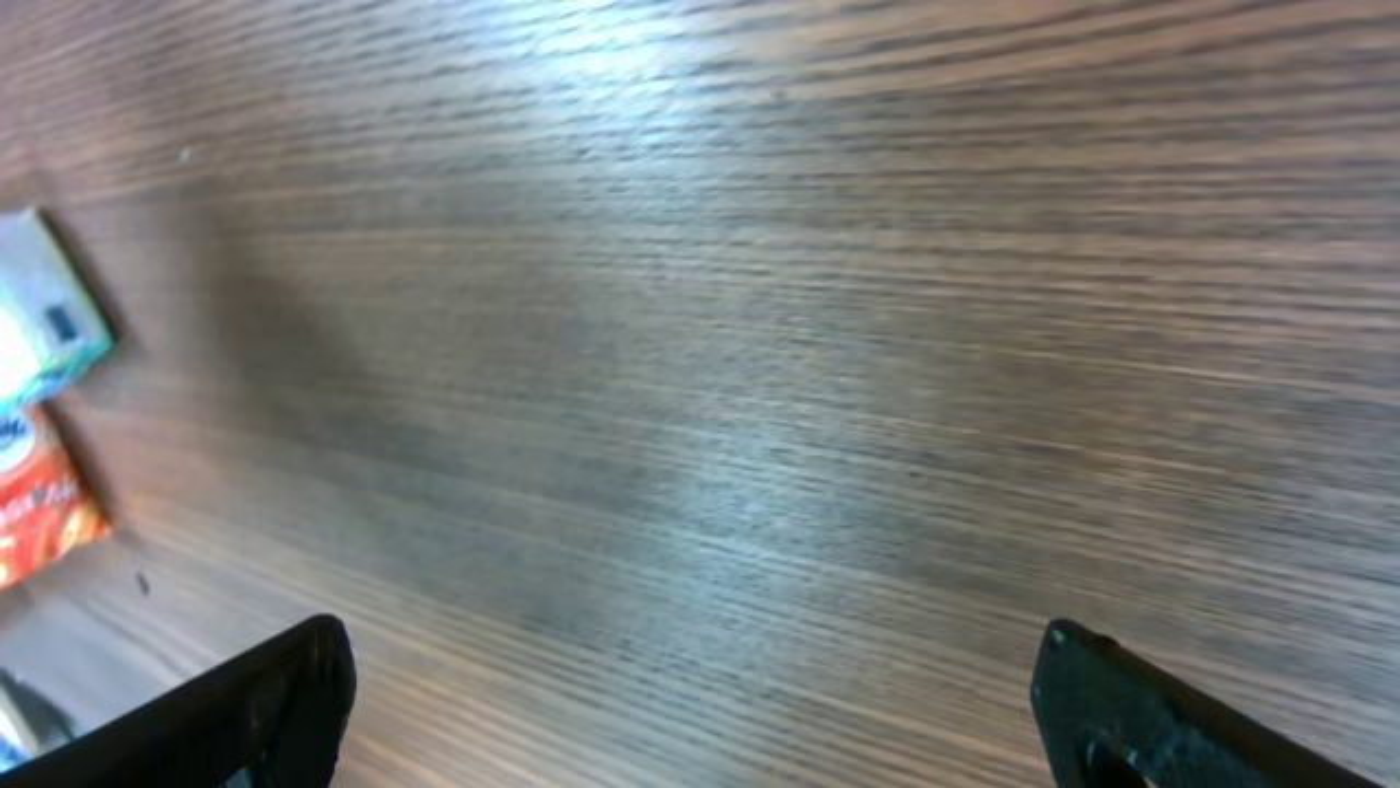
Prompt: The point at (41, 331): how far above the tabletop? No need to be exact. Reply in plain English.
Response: Measured up from the tabletop, the point at (41, 331) is at 2 centimeters.

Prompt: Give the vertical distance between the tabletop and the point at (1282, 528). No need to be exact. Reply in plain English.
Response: Measured up from the tabletop, the point at (1282, 528) is at 0 centimeters.

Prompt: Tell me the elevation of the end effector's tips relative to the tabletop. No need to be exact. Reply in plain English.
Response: To bring its tips level with the tabletop, the hand must descend 5 centimeters.

